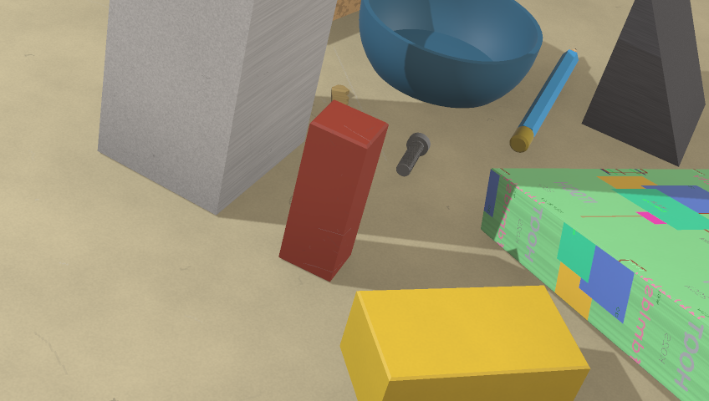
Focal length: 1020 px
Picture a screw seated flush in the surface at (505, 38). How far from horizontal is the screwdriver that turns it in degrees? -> 19
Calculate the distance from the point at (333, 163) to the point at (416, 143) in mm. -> 98
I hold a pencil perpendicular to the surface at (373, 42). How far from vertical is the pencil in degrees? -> 81
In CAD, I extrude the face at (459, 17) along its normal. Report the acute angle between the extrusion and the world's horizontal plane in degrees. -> 22
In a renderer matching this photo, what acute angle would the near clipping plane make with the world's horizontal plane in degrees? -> 53
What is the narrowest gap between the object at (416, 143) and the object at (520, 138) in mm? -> 40
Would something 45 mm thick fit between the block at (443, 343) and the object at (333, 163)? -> No.
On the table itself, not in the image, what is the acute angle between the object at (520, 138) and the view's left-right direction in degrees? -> 66
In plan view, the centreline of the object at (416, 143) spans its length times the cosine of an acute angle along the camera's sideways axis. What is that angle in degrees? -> 70
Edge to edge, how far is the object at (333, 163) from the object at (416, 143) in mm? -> 54
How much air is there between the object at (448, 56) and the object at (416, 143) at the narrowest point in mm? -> 32
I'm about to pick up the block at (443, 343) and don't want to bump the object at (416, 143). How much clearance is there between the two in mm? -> 85
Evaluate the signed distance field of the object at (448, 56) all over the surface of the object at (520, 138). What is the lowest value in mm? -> 11
